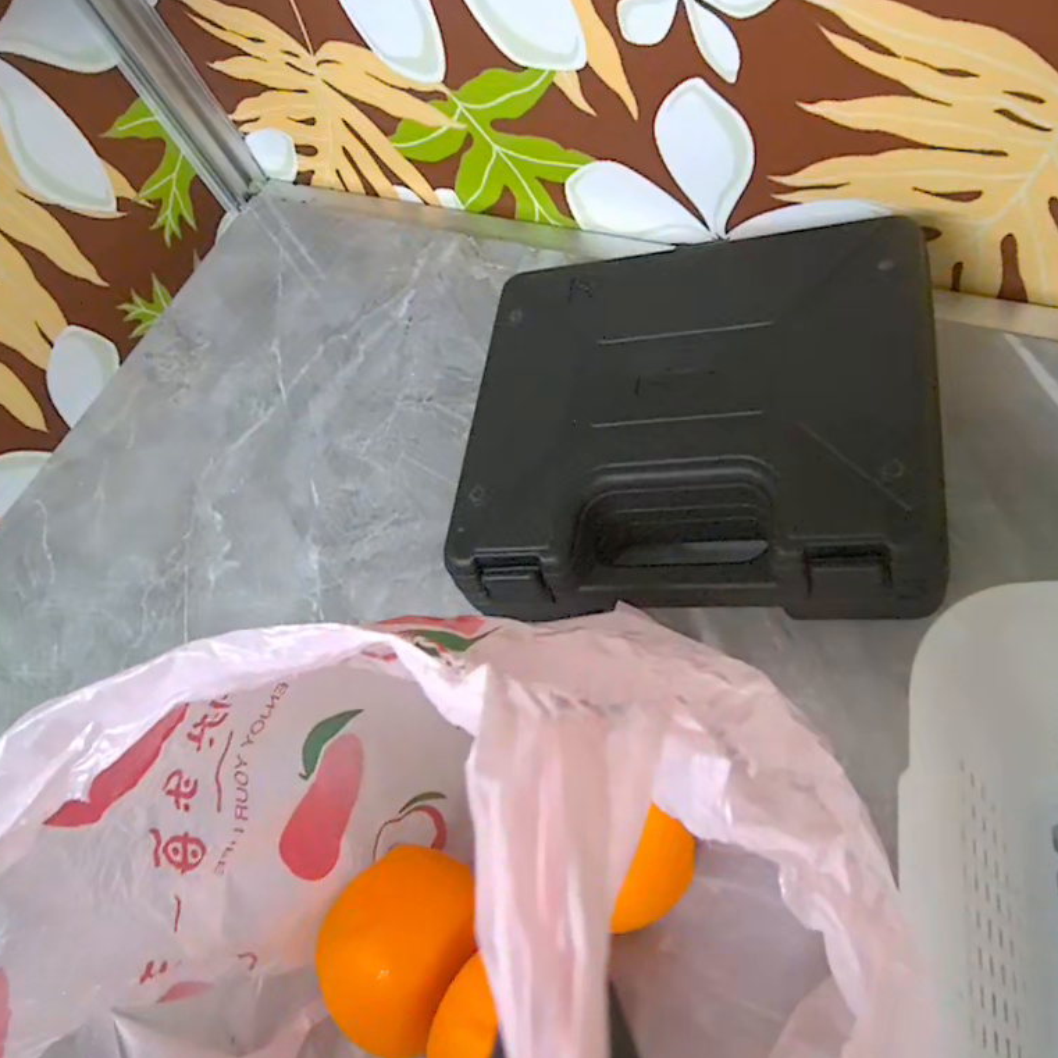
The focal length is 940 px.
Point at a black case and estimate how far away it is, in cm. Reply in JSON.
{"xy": [702, 437], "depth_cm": 43.8}
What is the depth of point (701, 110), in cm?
52.8
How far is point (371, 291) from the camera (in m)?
0.690
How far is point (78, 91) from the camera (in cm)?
73.1
